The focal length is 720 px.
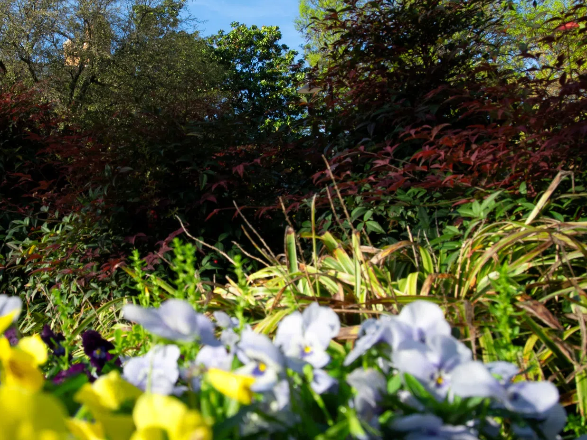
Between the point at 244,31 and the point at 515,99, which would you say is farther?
the point at 244,31

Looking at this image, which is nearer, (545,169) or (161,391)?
(161,391)

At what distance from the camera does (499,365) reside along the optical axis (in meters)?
1.08

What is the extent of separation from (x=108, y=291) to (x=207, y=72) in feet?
57.3

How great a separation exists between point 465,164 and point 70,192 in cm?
225

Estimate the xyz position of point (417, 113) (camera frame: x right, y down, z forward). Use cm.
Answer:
(64, -58, 404)

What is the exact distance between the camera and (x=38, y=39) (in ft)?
63.5

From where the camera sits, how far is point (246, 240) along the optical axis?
13.1 feet

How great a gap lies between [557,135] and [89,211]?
7.88ft

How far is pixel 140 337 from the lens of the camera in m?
2.34

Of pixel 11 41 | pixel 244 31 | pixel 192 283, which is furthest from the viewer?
pixel 244 31

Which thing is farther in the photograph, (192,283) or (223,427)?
(192,283)

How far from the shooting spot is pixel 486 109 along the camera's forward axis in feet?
11.9

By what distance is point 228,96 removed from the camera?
190 inches

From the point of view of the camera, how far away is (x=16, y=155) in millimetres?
5050

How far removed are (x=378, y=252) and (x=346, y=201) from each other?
1.05 m

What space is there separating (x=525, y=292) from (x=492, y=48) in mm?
2622

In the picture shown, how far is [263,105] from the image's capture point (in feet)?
16.3

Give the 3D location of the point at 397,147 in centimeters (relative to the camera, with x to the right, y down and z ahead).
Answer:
(53, -39, 396)

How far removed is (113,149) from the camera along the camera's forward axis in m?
4.12

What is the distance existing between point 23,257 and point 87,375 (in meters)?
3.38

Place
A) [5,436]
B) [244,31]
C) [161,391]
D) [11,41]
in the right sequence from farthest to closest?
1. [244,31]
2. [11,41]
3. [161,391]
4. [5,436]

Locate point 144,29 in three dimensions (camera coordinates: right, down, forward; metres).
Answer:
(-4.36, -5.56, 20.15)
